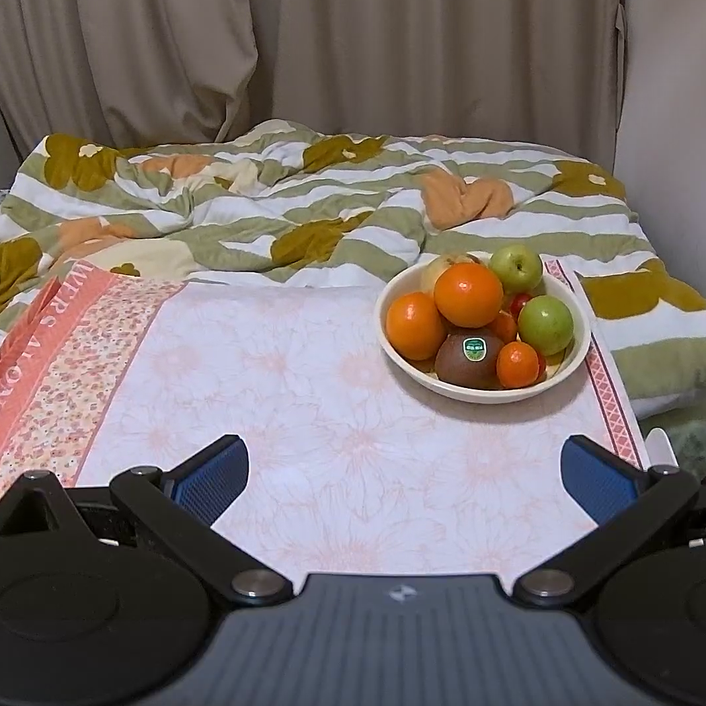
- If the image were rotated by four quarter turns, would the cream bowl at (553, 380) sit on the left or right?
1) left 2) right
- 2) right
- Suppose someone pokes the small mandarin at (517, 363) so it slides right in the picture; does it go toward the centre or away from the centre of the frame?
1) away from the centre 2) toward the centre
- 1) away from the centre
